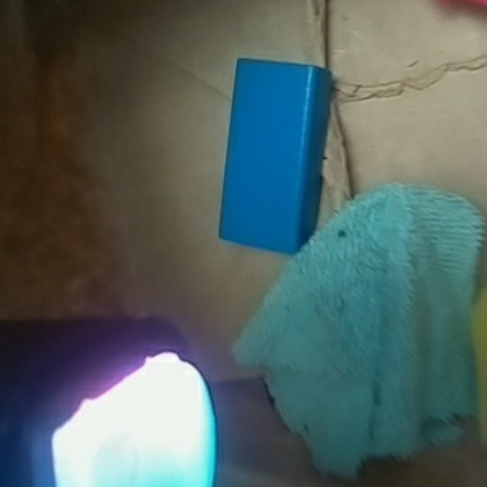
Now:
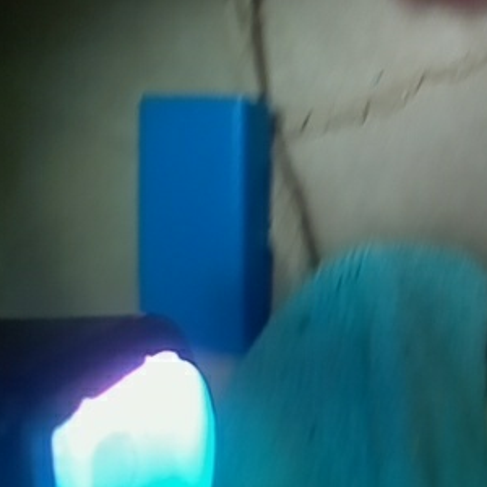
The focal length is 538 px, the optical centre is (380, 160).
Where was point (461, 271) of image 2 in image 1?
[460, 214]
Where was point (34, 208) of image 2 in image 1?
[145, 136]
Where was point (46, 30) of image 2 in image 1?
[168, 3]
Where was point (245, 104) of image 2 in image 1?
[316, 73]
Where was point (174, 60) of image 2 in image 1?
[263, 36]
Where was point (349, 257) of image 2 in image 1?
[379, 191]
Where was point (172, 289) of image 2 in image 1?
[248, 202]
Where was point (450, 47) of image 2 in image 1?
[470, 47]
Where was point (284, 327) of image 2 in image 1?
[327, 235]
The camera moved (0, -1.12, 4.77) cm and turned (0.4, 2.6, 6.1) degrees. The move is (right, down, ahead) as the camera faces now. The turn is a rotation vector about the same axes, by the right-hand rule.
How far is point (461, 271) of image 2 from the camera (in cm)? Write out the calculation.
Same point in image 1: (460, 214)
Lens distortion: small
With the camera's turn undone = (460, 214) rotated by (-0.4, -2.6, -6.1) degrees = (441, 210)
Parallax in y = 210 - 271 = -61 px
Pixels from centre = 210 - 160 = 50 px
Depth = (focal length · move down - pixels from centre · move ahead) / parallax = (538 · (-1.12) - 50 · 4.77) / (-61) = (-602.56 - 238.5) / (-61) = -841.06 / (-61) = 13.8 cm
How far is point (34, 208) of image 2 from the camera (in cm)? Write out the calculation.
Same point in image 1: (145, 136)
Lens distortion: too large to triangulate
Depth ≈ 14.7 cm
